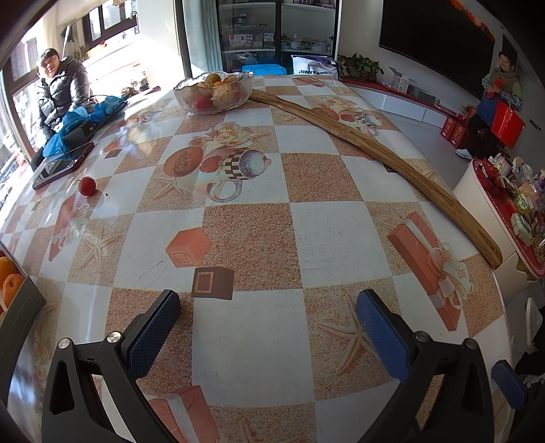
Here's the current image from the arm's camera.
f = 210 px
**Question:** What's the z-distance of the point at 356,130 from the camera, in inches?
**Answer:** 8.2

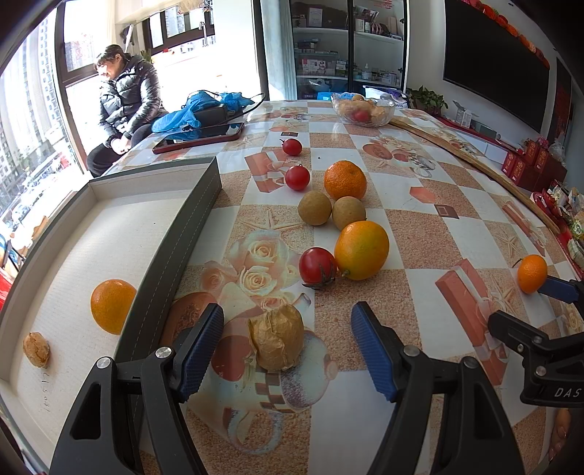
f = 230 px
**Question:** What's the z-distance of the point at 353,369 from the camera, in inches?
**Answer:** 3.9

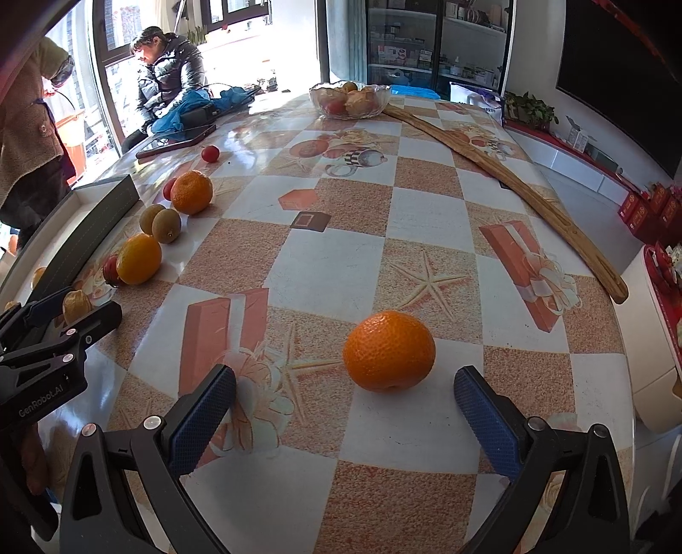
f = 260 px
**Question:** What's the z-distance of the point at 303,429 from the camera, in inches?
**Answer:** 3.9

